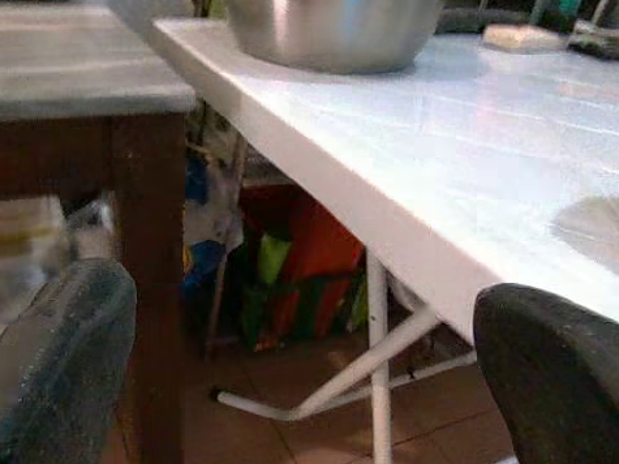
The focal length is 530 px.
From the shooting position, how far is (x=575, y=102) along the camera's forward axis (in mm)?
552

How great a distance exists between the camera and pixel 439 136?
41.6 cm

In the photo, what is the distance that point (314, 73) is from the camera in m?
0.54

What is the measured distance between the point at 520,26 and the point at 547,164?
1.678 feet

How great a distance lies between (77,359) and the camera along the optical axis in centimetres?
6.9

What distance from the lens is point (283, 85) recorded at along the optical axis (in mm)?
496

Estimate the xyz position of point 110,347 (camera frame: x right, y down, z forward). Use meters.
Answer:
(-0.032, 0.018, 0.082)

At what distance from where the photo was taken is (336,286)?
112.4cm

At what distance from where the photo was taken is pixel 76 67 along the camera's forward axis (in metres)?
0.47

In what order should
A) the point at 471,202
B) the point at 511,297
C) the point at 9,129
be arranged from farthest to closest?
the point at 9,129, the point at 471,202, the point at 511,297

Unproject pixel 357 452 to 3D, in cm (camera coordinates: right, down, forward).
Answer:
(9.4, 42.9, 101.4)

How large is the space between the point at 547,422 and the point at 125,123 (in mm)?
424

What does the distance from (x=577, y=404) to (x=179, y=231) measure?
495mm

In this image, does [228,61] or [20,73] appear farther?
[228,61]

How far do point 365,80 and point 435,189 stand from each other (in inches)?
9.83

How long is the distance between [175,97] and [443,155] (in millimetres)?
225

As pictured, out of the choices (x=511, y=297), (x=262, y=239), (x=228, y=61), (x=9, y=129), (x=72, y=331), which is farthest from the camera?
(x=262, y=239)

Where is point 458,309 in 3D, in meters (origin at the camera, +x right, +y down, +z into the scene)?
(0.072, 0.038, 0.261)

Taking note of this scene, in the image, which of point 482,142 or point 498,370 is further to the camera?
point 482,142

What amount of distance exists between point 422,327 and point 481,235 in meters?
0.32

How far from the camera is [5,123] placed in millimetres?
393

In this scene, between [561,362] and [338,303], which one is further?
[338,303]

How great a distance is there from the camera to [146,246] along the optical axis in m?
0.53
